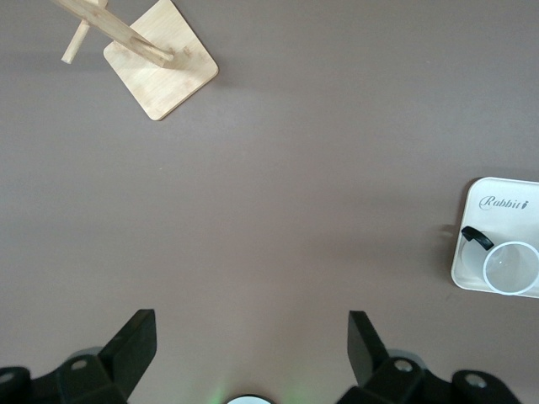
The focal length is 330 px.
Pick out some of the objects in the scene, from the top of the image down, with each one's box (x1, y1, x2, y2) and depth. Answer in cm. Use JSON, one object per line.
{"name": "wooden mug rack", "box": [51, 0, 218, 120], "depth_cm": 56.1}
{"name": "white tray", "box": [451, 178, 539, 298], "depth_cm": 60.9}
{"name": "white mug", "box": [461, 226, 539, 295], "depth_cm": 60.1}

